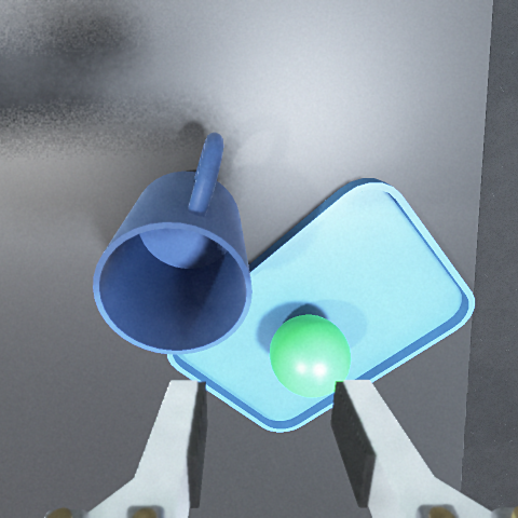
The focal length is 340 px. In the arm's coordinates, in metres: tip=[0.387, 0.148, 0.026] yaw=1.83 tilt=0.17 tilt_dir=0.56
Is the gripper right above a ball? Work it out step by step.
Ball: at (310, 355)
Where the gripper would land: (247, 271)
Gap right in the image ~ 0.051 m
Gap up in the image ~ -0.097 m
Image right, in the arm's axes = (cos(yaw), sin(yaw)) = (cos(1.83), sin(1.83)) = (-0.256, 0.967)
Image up, in the arm's axes = (-sin(yaw), cos(yaw)) = (-0.967, -0.256)
Move = gap right * image right + gap up * image up = 0.051 * (-0.256, 0.967) + (-0.097) * (-0.967, -0.256) = (0.081, 0.074) m
Goal = tip + move = (0.387, 0.148) + (0.081, 0.074) = (0.468, 0.222) m
Distance to move = sqrt(0.081**2 + 0.074**2) = 0.110 m
Lined up (within 0.02 m)? 0.110 >= 0.02, so no
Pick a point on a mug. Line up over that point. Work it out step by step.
Mug: at (178, 267)
Where the gripper would land: (247, 271)
Gap right in the image ~ -0.048 m
Gap up in the image ~ -0.049 m
Image right, in the arm's axes = (cos(yaw), sin(yaw)) = (cos(1.83), sin(1.83)) = (-0.256, 0.967)
Image up, in the arm's axes = (-sin(yaw), cos(yaw)) = (-0.967, -0.256)
Move = gap right * image right + gap up * image up = -0.048 * (-0.256, 0.967) + (-0.049) * (-0.967, -0.256) = (0.060, -0.034) m
Goal = tip + move = (0.387, 0.148) + (0.060, -0.034) = (0.447, 0.114) m
Distance to move = sqrt(0.060**2 + (-0.034)**2) = 0.069 m
Already lined up (within 0.02 m)? 0.069 >= 0.02, so no
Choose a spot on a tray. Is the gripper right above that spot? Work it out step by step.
Tray: at (345, 283)
Where the gripper would land: (247, 271)
Gap right in the image ~ 0.094 m
Gap up in the image ~ -0.070 m
Image right, in the arm's axes = (cos(yaw), sin(yaw)) = (cos(1.83), sin(1.83)) = (-0.256, 0.967)
Image up, in the arm's axes = (-sin(yaw), cos(yaw)) = (-0.967, -0.256)
Move = gap right * image right + gap up * image up = 0.094 * (-0.256, 0.967) + (-0.070) * (-0.967, -0.256) = (0.044, 0.109) m
Goal = tip + move = (0.387, 0.148) + (0.044, 0.109) = (0.431, 0.257) m
Distance to move = sqrt(0.044**2 + 0.109**2) = 0.118 m
Lined up (within 0.02 m)? 0.118 >= 0.02, so no
